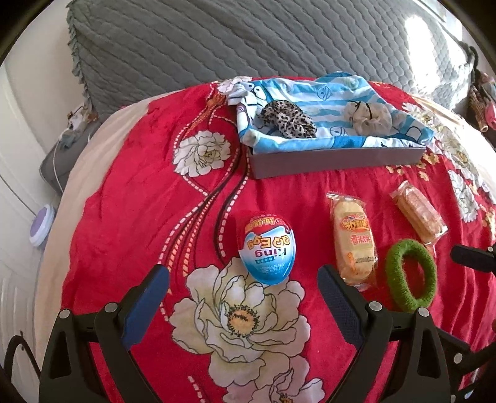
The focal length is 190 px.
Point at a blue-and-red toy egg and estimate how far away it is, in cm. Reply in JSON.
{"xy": [268, 246], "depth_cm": 14.8}
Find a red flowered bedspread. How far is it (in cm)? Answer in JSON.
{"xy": [124, 217], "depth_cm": 20.6}
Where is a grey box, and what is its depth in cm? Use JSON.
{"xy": [338, 160], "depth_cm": 20.8}
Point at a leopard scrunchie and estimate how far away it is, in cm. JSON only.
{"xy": [287, 119], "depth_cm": 23.7}
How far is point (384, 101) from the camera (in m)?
0.260
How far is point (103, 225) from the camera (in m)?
0.198
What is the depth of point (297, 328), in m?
0.142
